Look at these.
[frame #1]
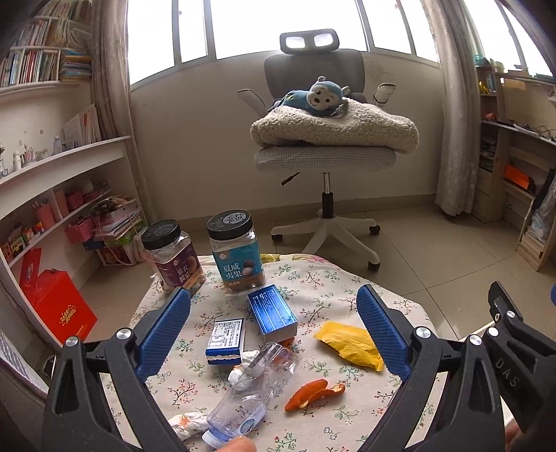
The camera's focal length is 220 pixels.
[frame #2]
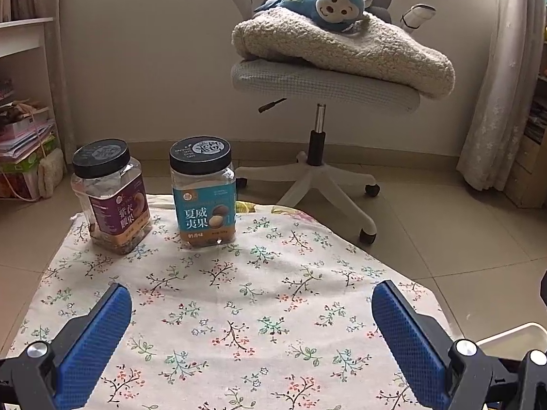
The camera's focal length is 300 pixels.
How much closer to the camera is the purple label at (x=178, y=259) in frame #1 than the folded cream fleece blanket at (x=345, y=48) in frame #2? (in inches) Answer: 5.9 in
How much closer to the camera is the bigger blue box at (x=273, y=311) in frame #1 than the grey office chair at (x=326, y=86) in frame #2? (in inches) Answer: 10.9 in
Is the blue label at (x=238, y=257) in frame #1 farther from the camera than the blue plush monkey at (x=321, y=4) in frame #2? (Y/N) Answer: N
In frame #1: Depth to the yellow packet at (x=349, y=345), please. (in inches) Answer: 11.4 in
